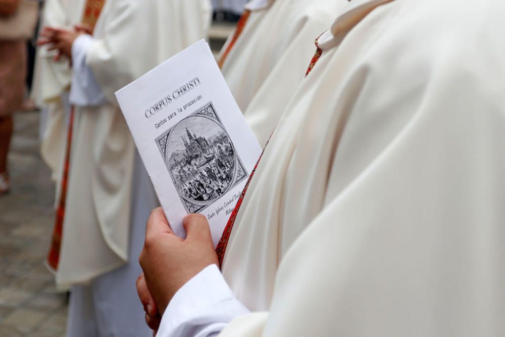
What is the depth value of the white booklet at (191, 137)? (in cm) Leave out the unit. 108
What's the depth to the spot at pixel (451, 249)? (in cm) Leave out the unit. 81
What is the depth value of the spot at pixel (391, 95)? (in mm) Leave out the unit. 821
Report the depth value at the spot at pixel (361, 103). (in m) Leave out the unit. 0.84
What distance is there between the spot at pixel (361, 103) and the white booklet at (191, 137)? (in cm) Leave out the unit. 29
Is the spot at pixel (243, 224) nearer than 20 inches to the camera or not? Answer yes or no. no
